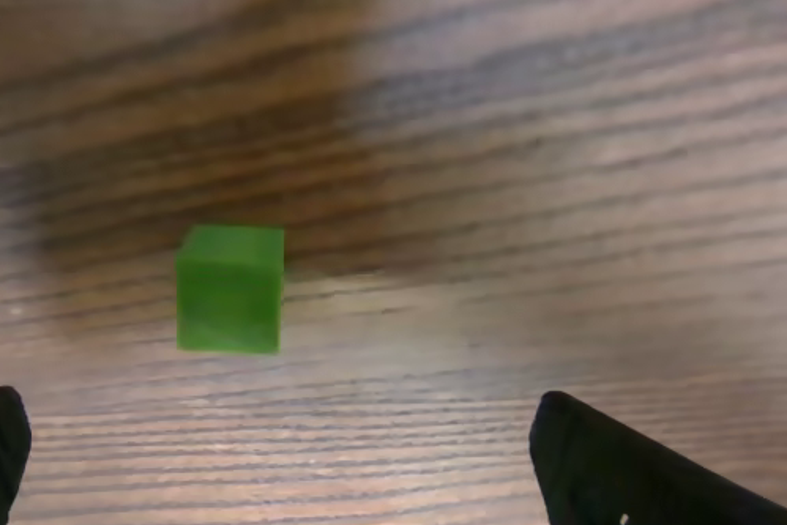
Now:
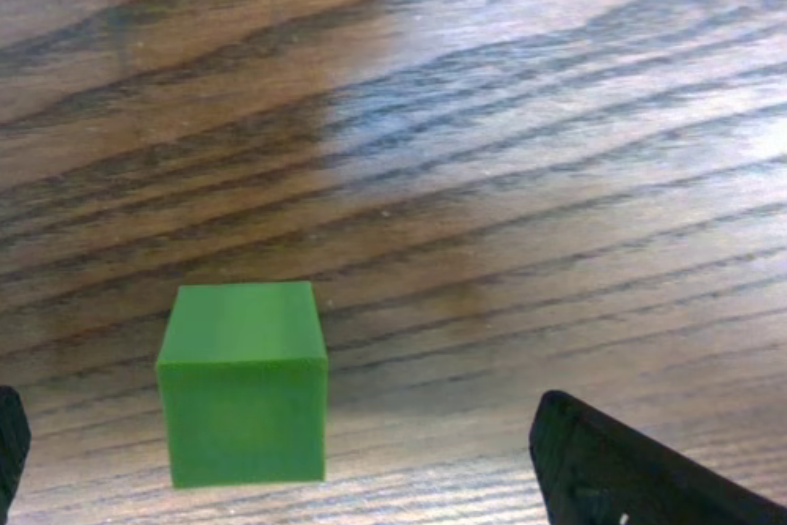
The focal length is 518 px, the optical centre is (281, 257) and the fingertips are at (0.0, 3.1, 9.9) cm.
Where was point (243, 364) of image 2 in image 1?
[230, 266]
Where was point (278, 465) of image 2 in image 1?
[247, 339]
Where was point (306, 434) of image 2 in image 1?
[266, 319]
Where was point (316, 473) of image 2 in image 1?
[272, 349]
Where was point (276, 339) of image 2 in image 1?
[252, 255]
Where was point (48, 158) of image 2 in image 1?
[111, 132]
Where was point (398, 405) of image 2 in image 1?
[344, 328]
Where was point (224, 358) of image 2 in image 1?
[218, 260]
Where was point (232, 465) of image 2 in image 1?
[217, 333]
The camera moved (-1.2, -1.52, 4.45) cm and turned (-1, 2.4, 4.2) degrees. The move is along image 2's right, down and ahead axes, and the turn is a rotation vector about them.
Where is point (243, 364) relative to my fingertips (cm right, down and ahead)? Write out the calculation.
Same point in image 1: (230, 266)
Lens distortion: small
Without the rotation = (230, 266) rotated by (1, -2.4, -4.2) degrees = (208, 262)
Disparity in y = 262 − 364 = -102 px
Pixels from centre = 262 − 257 = 5 px
Depth = (focal length × move down − pixels from centre × move ahead) ÷ disparity = (518 × (-1.52) − 5 × 4.45) ÷ (-102) = (-787.36 − 22.25) ÷ (-102) = -809.61 ÷ (-102) = 7.9 cm
Right of the camera = (x − centre x) × depth ÷ focal length = (243 − 281) × 7.9 ÷ 518 = -0.6 cm
Down from the camera = (y − centre y) × depth ÷ focal length = (364 − 257) × 7.9 ÷ 518 = 1.6 cm
From the fingertips = (right, down, depth) − fingertips = (-0.6, 1.6, 7.9) − (0.0, 3.1, 9.9) = (-0.6, -1.5, -2.0) cm
Between the fingers? no
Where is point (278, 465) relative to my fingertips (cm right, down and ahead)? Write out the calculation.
Same point in image 1: (247, 339)
Lens distortion: small
Without the rotation = (247, 339) rotated by (1, -2.4, -4.2) degrees = (231, 333)
Disparity in y = 333 − 465 = -132 px
Pixels from centre = 333 − 257 = 76 px
Depth = (focal length × move down − pixels from centre × move ahead) ÷ disparity = (518 × (-1.52) − 76 × 4.45) ÷ (-132) = (-787.36 − 338.2) ÷ (-132) = -1125.56 ÷ (-132) = 8.5 cm
Right of the camera = (x − centre x) × depth ÷ focal length = (278 − 281) × 8.5 ÷ 518 = 0.0 cm
Down from the camera = (y − centre y) × depth ÷ focal length = (465 − 257) × 8.5 ÷ 518 = 3.4 cm
From the fingertips = (right, down, depth) − fingertips = (0.0, 3.4, 8.5) − (0.0, 3.1, 9.9) = (0.0, 0.3, -1.4) cm
Between the fingers? yes
